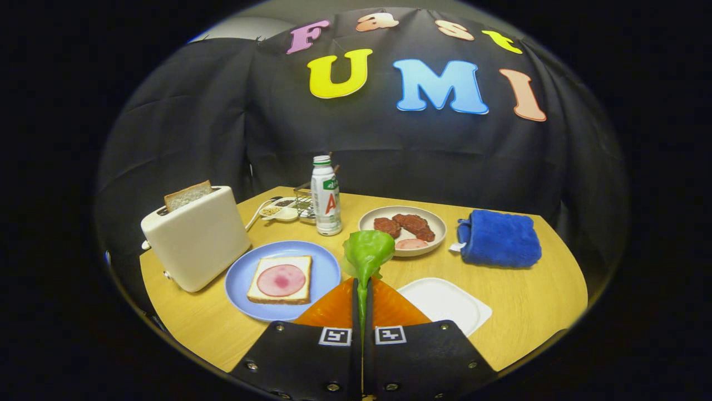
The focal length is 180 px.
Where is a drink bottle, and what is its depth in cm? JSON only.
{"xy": [325, 195], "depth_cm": 39.0}
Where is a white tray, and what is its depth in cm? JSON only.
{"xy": [445, 303], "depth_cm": 20.7}
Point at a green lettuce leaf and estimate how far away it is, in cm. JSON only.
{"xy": [367, 251], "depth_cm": 14.7}
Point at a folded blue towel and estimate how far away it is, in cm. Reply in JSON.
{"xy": [499, 238], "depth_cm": 26.7}
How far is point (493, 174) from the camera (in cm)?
53.4
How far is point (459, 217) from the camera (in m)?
0.480
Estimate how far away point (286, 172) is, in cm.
84.6
